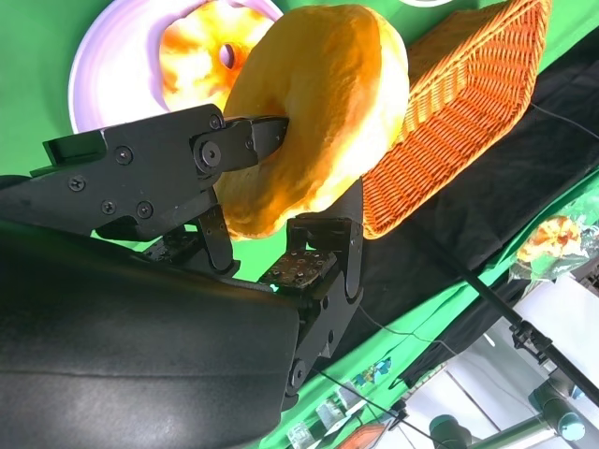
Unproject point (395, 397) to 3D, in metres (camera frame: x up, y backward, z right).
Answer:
(-0.589, -1.226, 0.311)

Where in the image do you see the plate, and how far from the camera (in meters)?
[103, 75], 0.250 meters

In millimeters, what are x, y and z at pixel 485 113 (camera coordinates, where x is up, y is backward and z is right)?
(152, -499, 251)

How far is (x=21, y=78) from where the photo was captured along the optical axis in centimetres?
23.5

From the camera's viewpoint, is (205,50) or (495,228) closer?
(205,50)

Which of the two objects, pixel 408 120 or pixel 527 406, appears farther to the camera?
pixel 527 406

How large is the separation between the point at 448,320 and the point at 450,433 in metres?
0.525

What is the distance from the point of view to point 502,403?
1.479 meters

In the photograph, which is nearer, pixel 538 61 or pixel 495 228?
pixel 538 61

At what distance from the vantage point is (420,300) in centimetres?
84.5

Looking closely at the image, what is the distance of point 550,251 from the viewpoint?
0.882m

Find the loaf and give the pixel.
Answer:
[318,112]

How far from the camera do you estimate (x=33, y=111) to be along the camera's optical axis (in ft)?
0.816

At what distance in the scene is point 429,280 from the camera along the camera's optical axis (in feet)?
2.833

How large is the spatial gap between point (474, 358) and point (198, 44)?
5.126ft

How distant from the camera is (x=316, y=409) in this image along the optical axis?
32.73 inches

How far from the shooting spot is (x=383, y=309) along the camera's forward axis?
85.9cm

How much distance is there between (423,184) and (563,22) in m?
0.353

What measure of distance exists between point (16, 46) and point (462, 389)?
180.2cm
